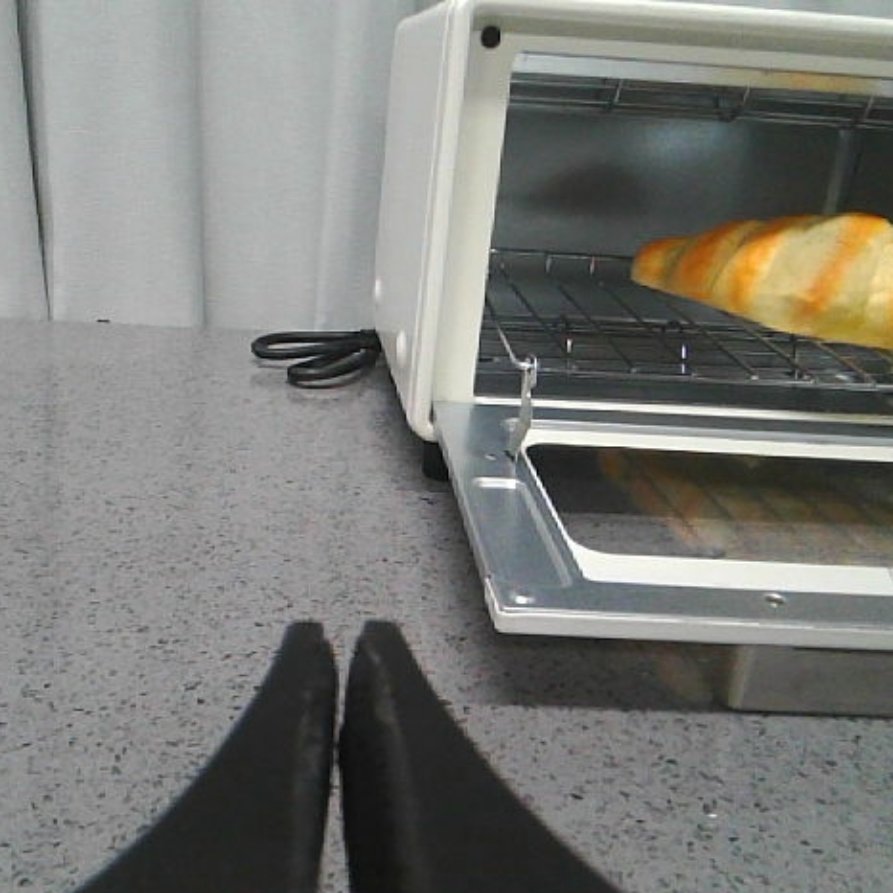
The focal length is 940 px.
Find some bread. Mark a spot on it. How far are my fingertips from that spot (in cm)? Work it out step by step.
Where the fingertips would meet: pixel (342, 690), depth ≈ 11.6 cm
Bread: pixel (840, 278), depth ≈ 39.3 cm
Forward = object depth − fingertip depth = 39.3 − 11.6 = 27.7 cm
Right of the fingertips ≈ 20.4 cm
Down from the fingertips ≈ -9.2 cm
Distance = √(forward² + right² + down²) = √(27.7² + 20.4² + (-9.2)²) = 35.6 cm
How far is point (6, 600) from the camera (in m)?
0.315
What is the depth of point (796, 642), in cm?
27.0
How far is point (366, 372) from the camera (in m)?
0.584
